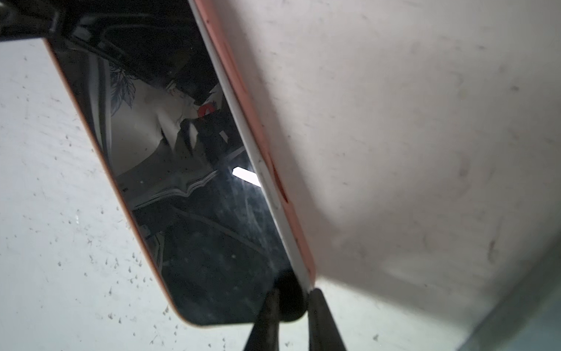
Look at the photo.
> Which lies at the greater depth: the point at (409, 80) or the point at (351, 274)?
The point at (351, 274)
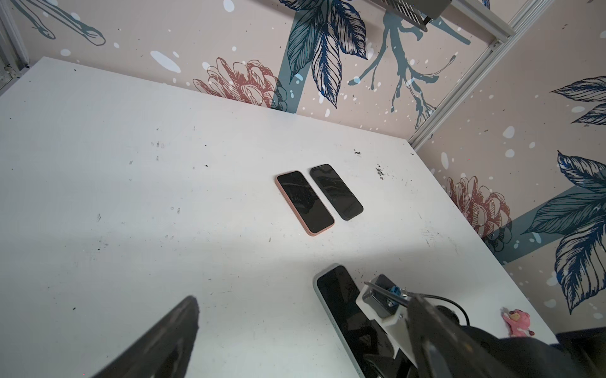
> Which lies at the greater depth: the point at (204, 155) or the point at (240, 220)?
The point at (204, 155)
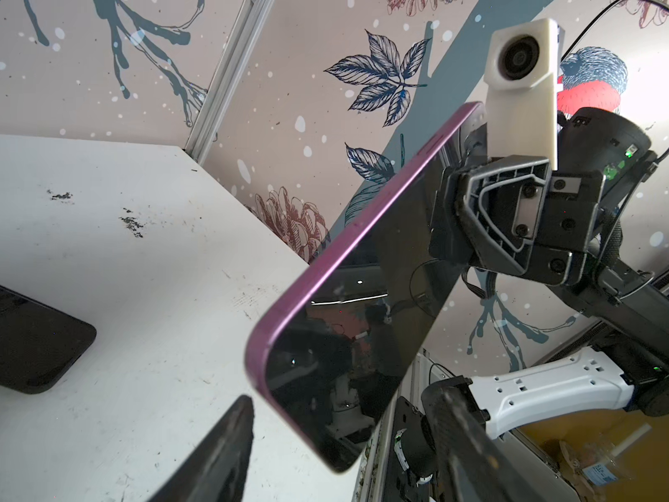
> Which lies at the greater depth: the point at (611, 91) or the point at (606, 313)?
The point at (611, 91)
